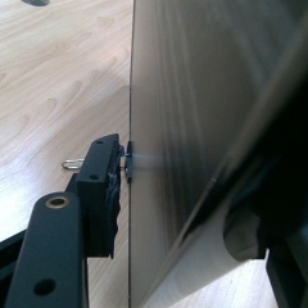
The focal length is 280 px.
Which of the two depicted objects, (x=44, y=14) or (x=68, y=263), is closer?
(x=68, y=263)

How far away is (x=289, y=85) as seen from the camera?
0.040 metres

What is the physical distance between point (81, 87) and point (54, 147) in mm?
100

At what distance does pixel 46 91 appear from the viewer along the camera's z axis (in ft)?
1.093

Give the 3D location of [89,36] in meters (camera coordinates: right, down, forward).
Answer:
(-0.100, -0.180, 0.420)

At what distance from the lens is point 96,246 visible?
83 mm

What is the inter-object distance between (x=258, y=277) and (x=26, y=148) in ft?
0.957

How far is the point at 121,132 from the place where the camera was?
0.348 meters

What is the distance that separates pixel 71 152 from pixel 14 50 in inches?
6.43

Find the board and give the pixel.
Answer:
(185,96)

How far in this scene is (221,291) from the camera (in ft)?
0.954

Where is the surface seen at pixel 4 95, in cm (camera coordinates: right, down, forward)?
(-17.0, -6.7, 30.6)

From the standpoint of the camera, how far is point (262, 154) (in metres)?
0.048

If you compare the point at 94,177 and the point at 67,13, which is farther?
the point at 67,13

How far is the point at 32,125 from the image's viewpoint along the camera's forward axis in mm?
301

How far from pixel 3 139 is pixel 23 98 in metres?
0.062

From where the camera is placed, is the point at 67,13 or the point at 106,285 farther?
the point at 67,13

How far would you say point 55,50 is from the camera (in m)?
0.376
